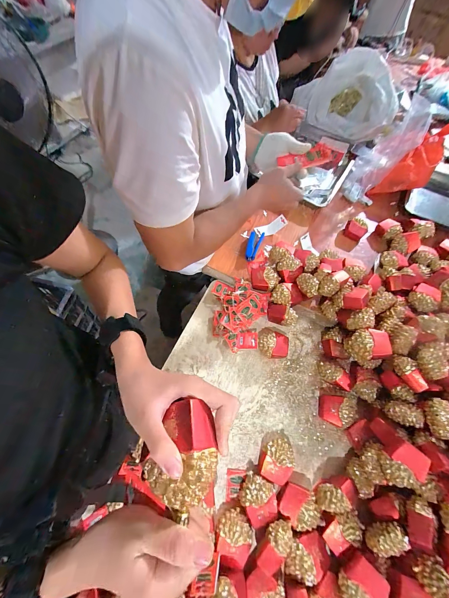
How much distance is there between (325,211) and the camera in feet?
3.07

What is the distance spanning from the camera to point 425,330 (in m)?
0.61

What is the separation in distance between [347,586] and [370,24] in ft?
9.58

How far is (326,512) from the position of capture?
1.619 feet

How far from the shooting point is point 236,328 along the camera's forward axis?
678 millimetres

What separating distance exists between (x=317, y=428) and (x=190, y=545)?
0.50m

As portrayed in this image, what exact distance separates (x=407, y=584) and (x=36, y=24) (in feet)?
10.31

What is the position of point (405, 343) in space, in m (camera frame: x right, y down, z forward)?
(0.429, 0.106, 0.568)

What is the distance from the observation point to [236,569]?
0.45 metres

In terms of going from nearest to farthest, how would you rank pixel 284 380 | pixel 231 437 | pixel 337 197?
pixel 231 437 < pixel 284 380 < pixel 337 197

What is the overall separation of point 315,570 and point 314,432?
0.771 feet

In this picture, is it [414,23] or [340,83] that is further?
[414,23]

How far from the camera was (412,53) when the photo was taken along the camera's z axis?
1755 mm

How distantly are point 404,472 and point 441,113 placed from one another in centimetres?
170.8

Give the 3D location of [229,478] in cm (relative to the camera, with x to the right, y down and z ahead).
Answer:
(1.1, 40.0, 53.4)

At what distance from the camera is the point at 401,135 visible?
871 mm

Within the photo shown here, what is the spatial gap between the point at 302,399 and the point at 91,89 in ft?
2.32

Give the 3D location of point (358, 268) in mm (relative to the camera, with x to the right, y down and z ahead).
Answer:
(416, -96, 748)

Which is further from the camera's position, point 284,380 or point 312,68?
point 312,68

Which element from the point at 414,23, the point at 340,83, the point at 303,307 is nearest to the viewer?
the point at 303,307

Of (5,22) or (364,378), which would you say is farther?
(5,22)

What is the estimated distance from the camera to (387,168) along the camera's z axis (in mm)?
905

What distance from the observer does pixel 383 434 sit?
1.686ft
